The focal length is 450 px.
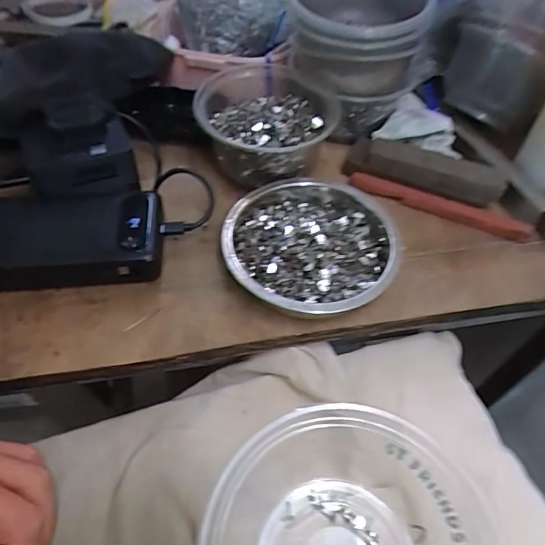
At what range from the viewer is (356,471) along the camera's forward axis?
0.901 ft

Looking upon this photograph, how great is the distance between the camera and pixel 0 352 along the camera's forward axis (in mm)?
285

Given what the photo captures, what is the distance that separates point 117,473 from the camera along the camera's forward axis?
0.266 m

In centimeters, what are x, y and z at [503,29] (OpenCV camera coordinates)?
(18.9, -19.9, 36.5)

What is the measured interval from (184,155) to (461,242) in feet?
0.835

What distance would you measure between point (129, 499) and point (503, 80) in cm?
43.4

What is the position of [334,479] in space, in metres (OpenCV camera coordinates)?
(0.037, 0.125, 0.270)

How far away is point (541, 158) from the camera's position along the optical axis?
0.355 m

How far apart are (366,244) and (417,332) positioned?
0.279ft

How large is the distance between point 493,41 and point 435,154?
0.109 metres

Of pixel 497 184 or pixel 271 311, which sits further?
pixel 497 184

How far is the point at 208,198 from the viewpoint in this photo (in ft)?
1.188

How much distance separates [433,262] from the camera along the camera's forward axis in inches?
13.20

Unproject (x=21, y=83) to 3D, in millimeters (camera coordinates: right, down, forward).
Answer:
(-208, -156, 369)

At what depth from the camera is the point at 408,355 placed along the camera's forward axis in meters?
0.332

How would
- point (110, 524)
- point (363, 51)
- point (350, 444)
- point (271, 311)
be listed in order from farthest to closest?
point (363, 51) → point (271, 311) → point (350, 444) → point (110, 524)

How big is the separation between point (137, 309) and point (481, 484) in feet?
0.816

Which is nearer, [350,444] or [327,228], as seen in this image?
[350,444]

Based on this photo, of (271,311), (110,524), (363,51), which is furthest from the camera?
(363,51)

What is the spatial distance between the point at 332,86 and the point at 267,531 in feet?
1.139

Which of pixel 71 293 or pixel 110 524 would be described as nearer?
pixel 110 524

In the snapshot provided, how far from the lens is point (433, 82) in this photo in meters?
0.456

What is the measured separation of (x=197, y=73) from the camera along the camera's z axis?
43.4 centimetres
